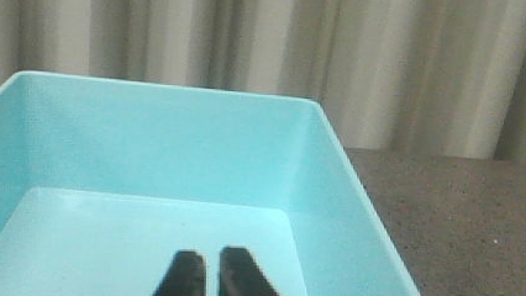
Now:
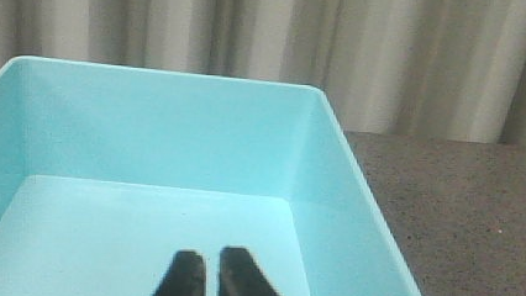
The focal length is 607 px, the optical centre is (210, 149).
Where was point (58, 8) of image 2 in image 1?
[60, 26]
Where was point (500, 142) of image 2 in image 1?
[495, 157]
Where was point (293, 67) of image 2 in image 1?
[291, 78]
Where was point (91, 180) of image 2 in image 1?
[92, 192]
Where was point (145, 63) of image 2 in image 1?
[145, 76]
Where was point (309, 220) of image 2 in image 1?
[306, 228]
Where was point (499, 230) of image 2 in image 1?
[495, 239]
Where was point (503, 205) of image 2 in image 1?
[498, 216]
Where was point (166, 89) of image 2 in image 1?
[165, 101]
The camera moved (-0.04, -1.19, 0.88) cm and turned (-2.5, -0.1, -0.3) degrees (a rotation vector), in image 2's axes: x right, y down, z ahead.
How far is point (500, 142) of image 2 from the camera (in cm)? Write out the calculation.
Same point in image 1: (495, 157)
Lens distortion: small
Corrected for the turn = (495, 157) rotated by (2.5, 0.1, 0.3) degrees = (496, 132)
Shift in y = 132 - 142 = -10 px
Pixels from centre = 132 - 149 = -17 px
Depth = (focal length * move down - pixels from centre * move ahead) / shift = (607 * (-1.19) - (-17) * 0.88) / (-10) = (-722.33 - (-14.96)) / (-10) = -707.37 / (-10) = 70.7 cm
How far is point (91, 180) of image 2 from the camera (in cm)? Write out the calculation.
Same point in image 1: (92, 192)
Lens distortion: small
Corrected for the turn = (92, 192) rotated by (2.5, 0.1, 0.3) degrees = (93, 165)
Shift in y = 165 - 180 = -15 px
Pixels from centre = 165 - 149 = 16 px
Depth = (focal length * move down - pixels from centre * move ahead) / shift = (607 * (-1.19) - 16 * 0.88) / (-15) = (-722.33 - 14.08) / (-15) = -736.41 / (-15) = 49.1 cm
